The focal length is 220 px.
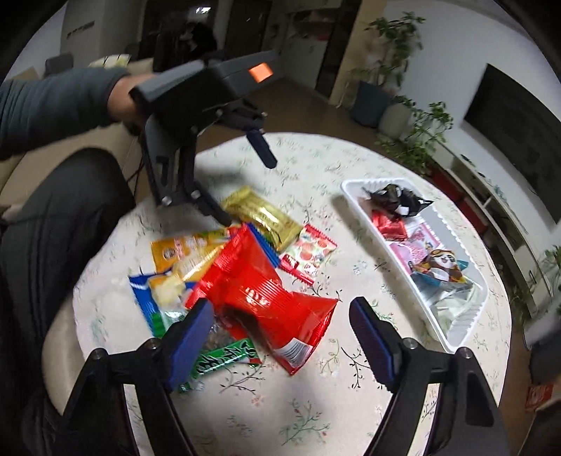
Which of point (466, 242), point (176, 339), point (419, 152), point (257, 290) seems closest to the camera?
point (176, 339)

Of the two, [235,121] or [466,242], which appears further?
[466,242]

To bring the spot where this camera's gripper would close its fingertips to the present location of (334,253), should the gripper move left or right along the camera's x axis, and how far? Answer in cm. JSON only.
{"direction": "right", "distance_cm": 5.8}

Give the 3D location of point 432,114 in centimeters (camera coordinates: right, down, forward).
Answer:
(144.3, -122.3, 139.9)

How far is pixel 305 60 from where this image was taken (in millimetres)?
2572

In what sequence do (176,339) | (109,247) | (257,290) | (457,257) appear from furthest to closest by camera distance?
1. (457,257)
2. (109,247)
3. (257,290)
4. (176,339)

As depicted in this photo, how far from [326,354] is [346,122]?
8.372ft

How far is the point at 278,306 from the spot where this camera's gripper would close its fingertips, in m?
0.02

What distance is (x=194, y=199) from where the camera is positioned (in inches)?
6.90

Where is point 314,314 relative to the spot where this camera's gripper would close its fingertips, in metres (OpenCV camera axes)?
(0.024, 0.018, 0.026)

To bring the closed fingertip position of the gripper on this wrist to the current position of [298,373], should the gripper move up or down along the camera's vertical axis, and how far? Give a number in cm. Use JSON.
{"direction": "down", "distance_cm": 6.9}

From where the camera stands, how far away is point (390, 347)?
0.224 ft

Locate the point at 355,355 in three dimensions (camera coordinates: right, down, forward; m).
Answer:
(0.066, 0.102, 0.166)

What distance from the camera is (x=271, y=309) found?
0.472 feet

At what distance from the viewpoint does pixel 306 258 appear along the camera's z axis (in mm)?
222

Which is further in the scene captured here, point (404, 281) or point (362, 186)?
point (362, 186)

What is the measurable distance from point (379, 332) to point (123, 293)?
0.21 m

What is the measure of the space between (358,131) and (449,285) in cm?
229.8

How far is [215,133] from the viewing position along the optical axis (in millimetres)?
1506

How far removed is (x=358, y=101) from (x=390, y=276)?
2.58 m

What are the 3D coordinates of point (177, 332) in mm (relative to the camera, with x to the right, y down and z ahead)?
(-43, 37, 77)

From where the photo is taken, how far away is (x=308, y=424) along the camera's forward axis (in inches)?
4.85

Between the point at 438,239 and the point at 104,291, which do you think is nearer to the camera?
the point at 104,291

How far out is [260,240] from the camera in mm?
204

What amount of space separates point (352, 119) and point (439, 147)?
1.16 m

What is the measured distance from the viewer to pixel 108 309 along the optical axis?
0.15 meters

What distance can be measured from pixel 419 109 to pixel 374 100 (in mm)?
514
